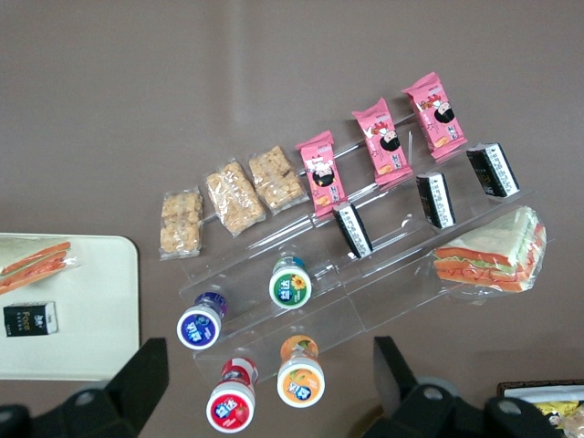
which nearer the spot at column 451, row 229 vs the spot at column 408, row 75: spot at column 451, row 229
depth at the spot at column 450, row 59 (inches): 23.2
measured distance the spot at column 419, row 81 to the spot at column 225, row 64 (inches): 12.4
point-to-point distance the spot at column 408, row 75–the spot at column 248, row 404 (inches): 21.8
estimated 3D distance, the spot at column 451, row 229 to the spot at column 450, row 59 (inches): 12.2
